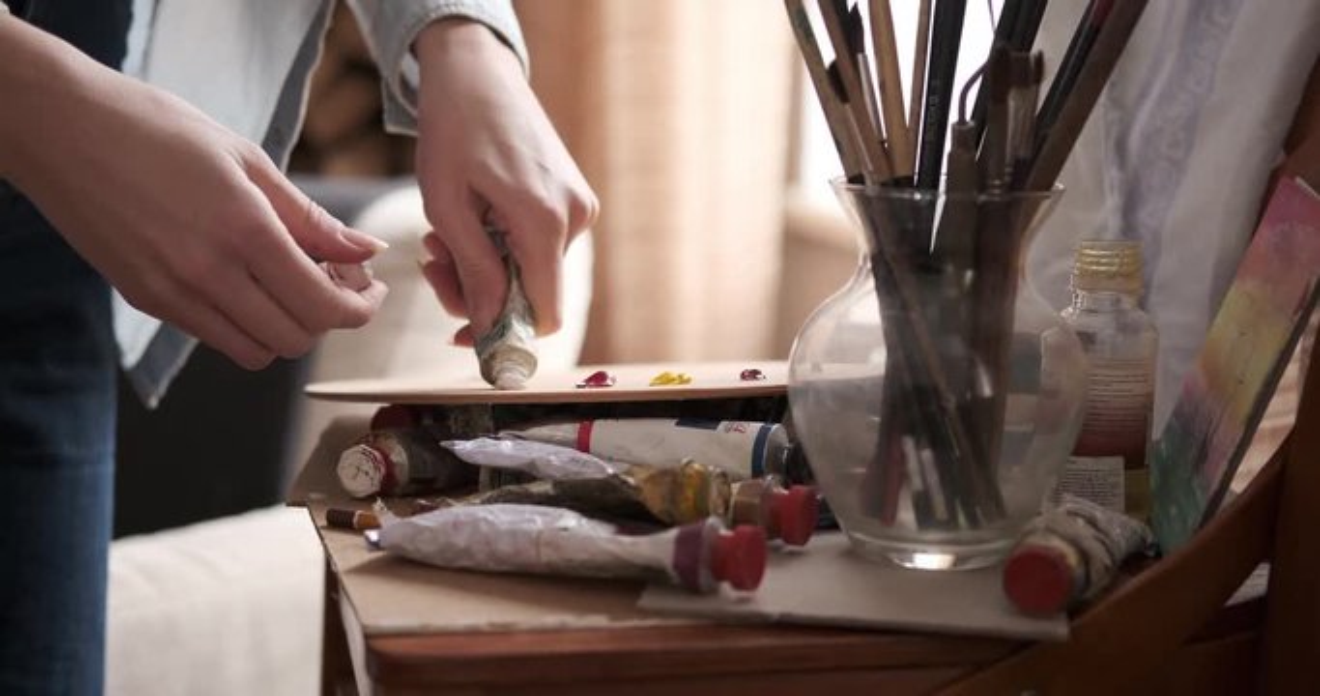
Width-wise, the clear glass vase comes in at 0.116 m.
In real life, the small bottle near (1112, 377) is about 0.114 m long.
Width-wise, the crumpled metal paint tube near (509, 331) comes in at 0.027 m.
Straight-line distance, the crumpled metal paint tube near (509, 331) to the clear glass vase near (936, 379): 0.313 m.
